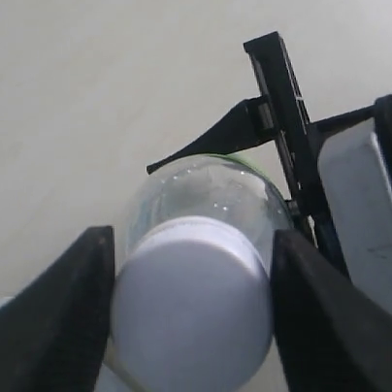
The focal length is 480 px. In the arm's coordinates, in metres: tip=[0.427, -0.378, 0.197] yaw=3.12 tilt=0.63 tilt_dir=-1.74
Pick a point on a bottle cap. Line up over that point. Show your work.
Bottle cap: pixel (194, 314)
Going straight down, the gripper lands at: (161, 264)
Error right in the image: about -0.005 m, after correcting for the viewing angle (in raw pixels, the point is right of the landing spot)
Error up in the image: about -0.009 m
Image right, in the arm's axes = (cos(yaw), sin(yaw)) = (cos(3.12), sin(3.12)) = (-1.000, 0.022)
Image up, in the arm's axes = (-sin(yaw), cos(yaw)) = (-0.022, -1.000)
Move = error right * image right + error up * image up = -0.005 * (-1.000, 0.022) + (-0.009) * (-0.022, -1.000) = (0.005, 0.009) m
Target = tip + move = (0.427, -0.378) + (0.005, 0.009) = (0.432, -0.369) m
Length of the move = sqrt(0.005^2 + 0.009^2) = 0.010 m
Lined up to begin with (within 0.02 m)? 0.010 < 0.02, so yes
